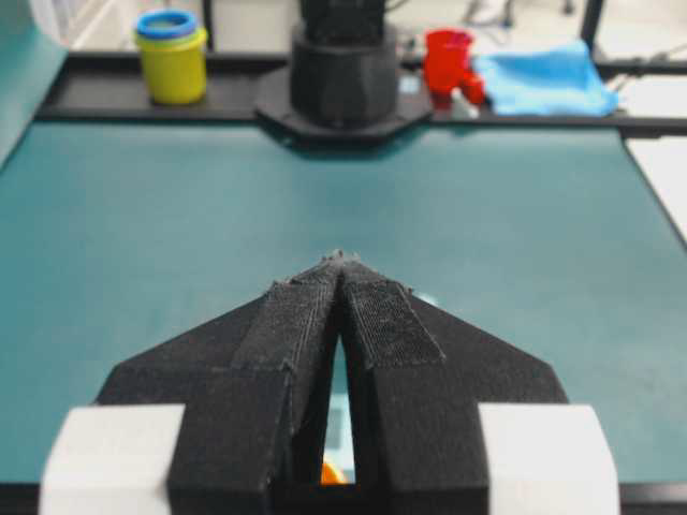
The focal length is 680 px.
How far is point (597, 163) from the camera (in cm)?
82.5
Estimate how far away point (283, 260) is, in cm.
62.2
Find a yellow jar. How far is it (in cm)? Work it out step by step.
Pixel: (173, 56)
Edges: (141, 56), (205, 56)
Size in pixels = 205 - 141 = 64 px
True size ~ 8.8 cm
Distance from the camera = focal length * true size / size in pixels = 680 * 8.8 / 64 = 93.5 cm
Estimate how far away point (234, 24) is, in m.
2.805
